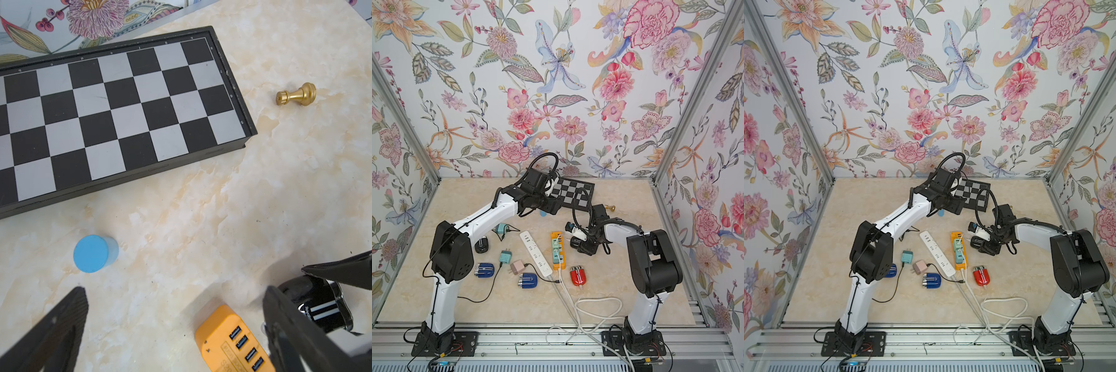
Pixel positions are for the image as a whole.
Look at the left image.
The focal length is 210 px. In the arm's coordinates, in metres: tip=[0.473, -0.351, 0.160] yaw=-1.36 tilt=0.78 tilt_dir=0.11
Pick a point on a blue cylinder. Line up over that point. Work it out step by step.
Blue cylinder: pixel (94, 254)
Where the gripper would land: (164, 272)
Offset right in the picture ~ -0.063 m
Offset up in the picture ~ 0.018 m
Picture right, in the arm's axes = (cos(yaw), sin(yaw)) = (cos(-1.36), sin(-1.36)) = (0.209, -0.978)
Picture up, in the arm's axes = (-sin(yaw), cos(yaw)) = (0.978, 0.209)
Move = offset right * picture right + offset up * picture up = -0.063 * (0.209, -0.978) + 0.018 * (0.978, 0.209) = (0.004, 0.065) m
Target = tip + move = (0.473, -0.351) + (0.004, 0.065) = (0.477, -0.286) m
Length of the move = sqrt(0.004**2 + 0.065**2) = 0.065 m
Lined up already (within 0.02 m)? 0.065 >= 0.02, so no
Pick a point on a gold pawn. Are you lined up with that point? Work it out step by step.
Gold pawn: pixel (297, 94)
Where the gripper would land: (164, 272)
Offset right in the picture ~ 0.185 m
Offset up in the picture ~ 0.218 m
Picture right, in the arm's axes = (cos(yaw), sin(yaw)) = (cos(-1.36), sin(-1.36)) = (0.209, -0.978)
Picture up, in the arm's axes = (-sin(yaw), cos(yaw)) = (0.978, 0.209)
Move = offset right * picture right + offset up * picture up = 0.185 * (0.209, -0.978) + 0.218 * (0.978, 0.209) = (0.252, -0.135) m
Target = tip + move = (0.473, -0.351) + (0.252, -0.135) = (0.725, -0.486) m
Length of the move = sqrt(0.252**2 + (-0.135)**2) = 0.286 m
Lined up (within 0.02 m)? 0.286 >= 0.02, so no
